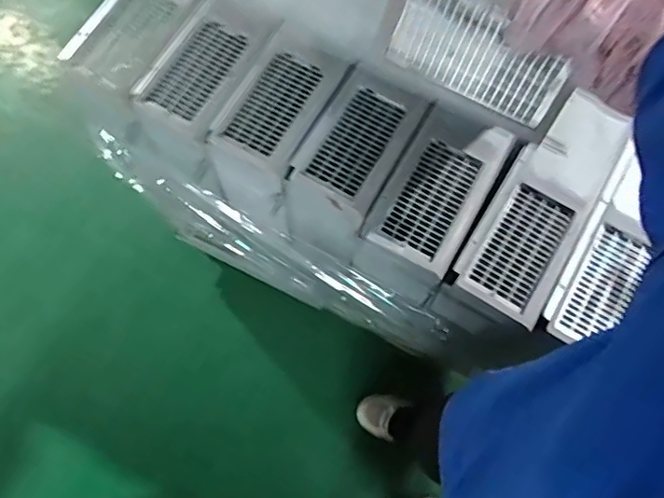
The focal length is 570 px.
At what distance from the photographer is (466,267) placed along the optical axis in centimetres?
68.4

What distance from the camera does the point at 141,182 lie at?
0.89 meters

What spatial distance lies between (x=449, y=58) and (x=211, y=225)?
1.604ft

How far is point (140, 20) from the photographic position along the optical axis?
804 mm

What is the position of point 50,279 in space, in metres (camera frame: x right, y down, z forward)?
(-0.782, 0.084, 1.574)

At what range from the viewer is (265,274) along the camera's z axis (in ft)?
2.99

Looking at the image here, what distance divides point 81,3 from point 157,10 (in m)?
1.17

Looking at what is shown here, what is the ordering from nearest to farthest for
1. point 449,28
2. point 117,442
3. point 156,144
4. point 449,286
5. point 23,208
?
point 449,28 < point 449,286 < point 156,144 < point 117,442 < point 23,208

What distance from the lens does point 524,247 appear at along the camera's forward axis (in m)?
0.70

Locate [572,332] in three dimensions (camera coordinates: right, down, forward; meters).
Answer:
(0.278, 0.097, 0.655)

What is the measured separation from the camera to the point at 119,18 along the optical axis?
2.605ft

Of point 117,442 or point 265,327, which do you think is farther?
point 265,327

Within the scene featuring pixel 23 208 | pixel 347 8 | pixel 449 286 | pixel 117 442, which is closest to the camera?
pixel 347 8

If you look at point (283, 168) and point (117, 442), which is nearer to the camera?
point (283, 168)

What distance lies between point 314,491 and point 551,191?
1.02 metres

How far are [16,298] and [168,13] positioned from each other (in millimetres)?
1084

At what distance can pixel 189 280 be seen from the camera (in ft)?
5.22

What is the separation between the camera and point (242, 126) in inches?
29.25

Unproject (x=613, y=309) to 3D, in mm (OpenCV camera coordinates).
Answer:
(343, 73, 690)

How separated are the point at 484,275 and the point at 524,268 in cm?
5.1

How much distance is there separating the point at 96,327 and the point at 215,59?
1076 millimetres

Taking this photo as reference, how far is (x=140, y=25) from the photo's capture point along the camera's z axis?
805 mm

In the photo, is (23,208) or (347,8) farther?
(23,208)
